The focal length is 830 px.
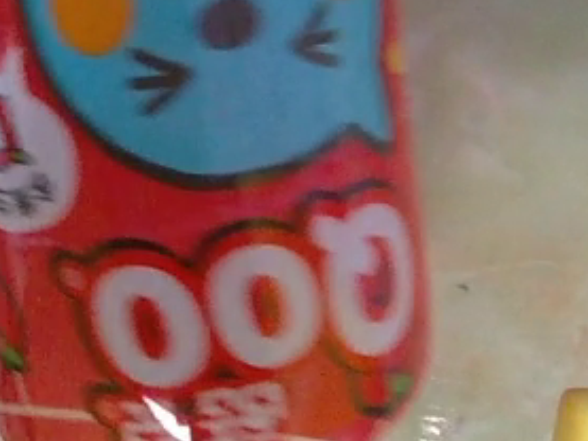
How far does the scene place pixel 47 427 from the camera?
96mm

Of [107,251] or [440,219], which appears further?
[440,219]

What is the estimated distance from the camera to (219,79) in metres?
0.080

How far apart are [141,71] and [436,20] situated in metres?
0.066

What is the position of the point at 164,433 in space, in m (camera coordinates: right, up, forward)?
(-0.014, -0.023, 0.094)

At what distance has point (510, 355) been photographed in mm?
151

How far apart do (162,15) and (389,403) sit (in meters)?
0.055

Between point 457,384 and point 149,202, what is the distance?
88 mm

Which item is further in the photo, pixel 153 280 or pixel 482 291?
pixel 482 291

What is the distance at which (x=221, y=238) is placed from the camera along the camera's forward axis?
86 mm

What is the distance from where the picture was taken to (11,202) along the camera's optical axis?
8.5 cm

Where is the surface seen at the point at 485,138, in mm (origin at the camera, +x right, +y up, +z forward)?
(31, 14, 137)

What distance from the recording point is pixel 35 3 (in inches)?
2.96

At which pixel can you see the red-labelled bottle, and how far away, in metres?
(185, 94), 0.080 metres

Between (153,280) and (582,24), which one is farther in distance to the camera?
(582,24)

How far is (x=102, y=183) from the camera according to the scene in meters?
0.082

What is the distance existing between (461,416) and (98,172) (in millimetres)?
97

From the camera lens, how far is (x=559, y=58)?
0.434 feet
